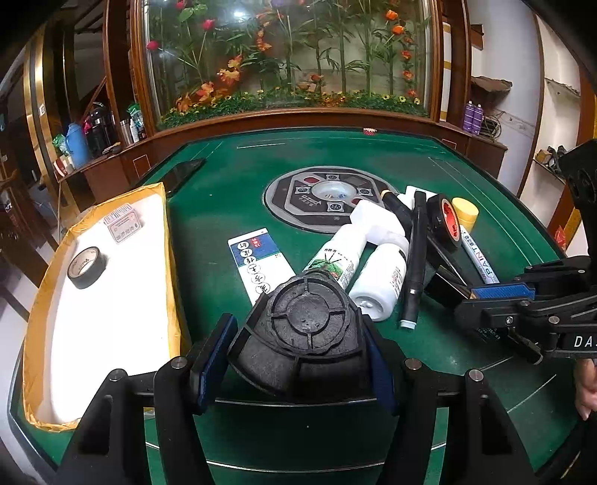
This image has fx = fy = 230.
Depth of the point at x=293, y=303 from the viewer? Looks like 10.6 cm.
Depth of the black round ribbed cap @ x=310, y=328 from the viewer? Looks like 9.8 cm.
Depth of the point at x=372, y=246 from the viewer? Looks like 22.1 cm.
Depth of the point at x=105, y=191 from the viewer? Looks like 113.9 cm.
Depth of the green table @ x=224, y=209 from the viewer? Looks like 28.7 cm.
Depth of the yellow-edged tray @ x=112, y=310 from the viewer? Looks like 16.7 cm.
